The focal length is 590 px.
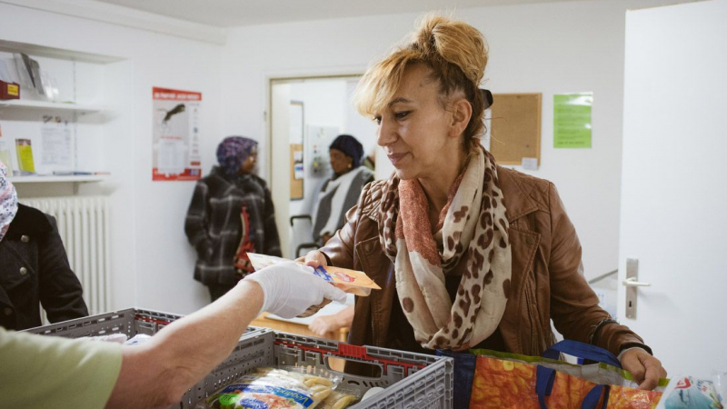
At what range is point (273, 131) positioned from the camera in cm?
507

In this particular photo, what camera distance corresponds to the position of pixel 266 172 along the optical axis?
16.5 feet

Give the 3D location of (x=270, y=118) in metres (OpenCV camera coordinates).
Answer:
(-0.79, -0.72, 5.01)

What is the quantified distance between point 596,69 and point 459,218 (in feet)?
9.11

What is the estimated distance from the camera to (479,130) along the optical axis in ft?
5.49

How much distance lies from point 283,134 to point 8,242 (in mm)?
3253

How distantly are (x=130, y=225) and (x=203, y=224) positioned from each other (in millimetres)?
529

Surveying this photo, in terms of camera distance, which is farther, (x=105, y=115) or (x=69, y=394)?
(x=105, y=115)

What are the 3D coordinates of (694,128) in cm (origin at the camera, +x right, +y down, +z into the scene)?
(128, -29, 229)

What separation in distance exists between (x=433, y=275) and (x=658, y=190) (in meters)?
1.40

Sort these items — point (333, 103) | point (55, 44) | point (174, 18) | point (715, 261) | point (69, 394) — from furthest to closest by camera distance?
point (333, 103) → point (174, 18) → point (55, 44) → point (715, 261) → point (69, 394)

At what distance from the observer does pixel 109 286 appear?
14.1 feet

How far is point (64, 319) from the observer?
2.01 m

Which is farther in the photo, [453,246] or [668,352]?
[668,352]

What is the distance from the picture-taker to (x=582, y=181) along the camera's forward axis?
12.7 ft

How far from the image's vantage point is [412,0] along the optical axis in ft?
12.9

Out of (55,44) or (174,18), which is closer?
(55,44)

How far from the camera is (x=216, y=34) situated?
491 centimetres

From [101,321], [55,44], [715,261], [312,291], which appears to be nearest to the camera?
[312,291]

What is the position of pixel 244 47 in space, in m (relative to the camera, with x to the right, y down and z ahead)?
(-0.98, -1.30, 4.93)

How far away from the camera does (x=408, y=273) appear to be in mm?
1535

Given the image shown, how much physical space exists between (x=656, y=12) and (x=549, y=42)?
158 centimetres

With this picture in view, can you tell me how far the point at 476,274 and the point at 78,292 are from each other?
1432mm
